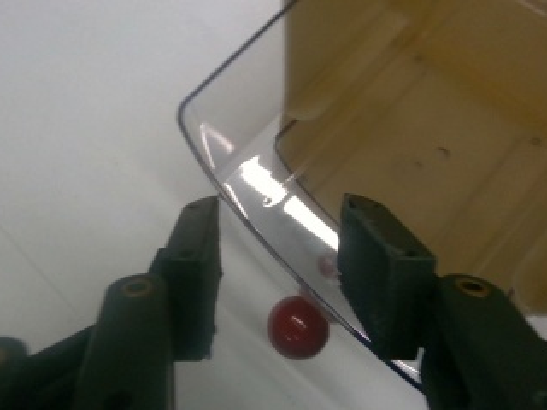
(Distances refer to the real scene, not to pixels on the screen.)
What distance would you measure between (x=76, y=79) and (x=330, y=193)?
0.702 ft

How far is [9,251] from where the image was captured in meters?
0.238

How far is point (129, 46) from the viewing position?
0.287 meters

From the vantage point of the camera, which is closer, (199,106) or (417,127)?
(417,127)

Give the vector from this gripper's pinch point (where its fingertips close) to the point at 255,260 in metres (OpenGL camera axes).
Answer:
(-0.013, -0.028, -0.131)

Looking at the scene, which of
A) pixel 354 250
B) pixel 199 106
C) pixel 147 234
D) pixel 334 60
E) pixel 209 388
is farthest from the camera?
pixel 199 106

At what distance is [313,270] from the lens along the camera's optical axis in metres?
0.244

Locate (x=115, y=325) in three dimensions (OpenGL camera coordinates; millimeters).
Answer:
(-26, -20, -59)

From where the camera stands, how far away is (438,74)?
0.265 meters

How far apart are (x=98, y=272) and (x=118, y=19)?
0.206 metres

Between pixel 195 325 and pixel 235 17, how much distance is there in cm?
28.4

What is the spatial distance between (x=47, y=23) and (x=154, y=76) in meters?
0.108

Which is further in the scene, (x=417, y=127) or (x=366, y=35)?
(x=417, y=127)

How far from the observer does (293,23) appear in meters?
0.113

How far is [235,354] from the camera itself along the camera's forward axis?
0.745 feet

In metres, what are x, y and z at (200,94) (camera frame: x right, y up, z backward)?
(-0.055, 0.084, -0.278)

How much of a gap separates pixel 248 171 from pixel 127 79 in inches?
4.80

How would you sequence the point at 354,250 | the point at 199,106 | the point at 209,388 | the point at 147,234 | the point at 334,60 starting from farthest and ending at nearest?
the point at 199,106
the point at 147,234
the point at 209,388
the point at 334,60
the point at 354,250

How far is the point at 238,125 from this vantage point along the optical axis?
10.68 inches

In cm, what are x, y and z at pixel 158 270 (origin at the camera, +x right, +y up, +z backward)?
(-2.4, -1.4, -7.6)

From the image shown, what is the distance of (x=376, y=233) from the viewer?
0.087 meters

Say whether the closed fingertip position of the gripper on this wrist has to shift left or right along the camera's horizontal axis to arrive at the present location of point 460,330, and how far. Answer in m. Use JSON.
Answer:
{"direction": "right", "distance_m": 0.030}

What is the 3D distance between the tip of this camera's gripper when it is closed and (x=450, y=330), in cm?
5.7

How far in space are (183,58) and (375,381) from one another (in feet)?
0.866

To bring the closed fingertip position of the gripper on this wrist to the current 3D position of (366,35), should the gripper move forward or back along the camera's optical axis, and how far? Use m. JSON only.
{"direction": "forward", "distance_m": 0.055}

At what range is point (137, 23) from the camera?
294 millimetres

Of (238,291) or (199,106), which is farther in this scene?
(199,106)
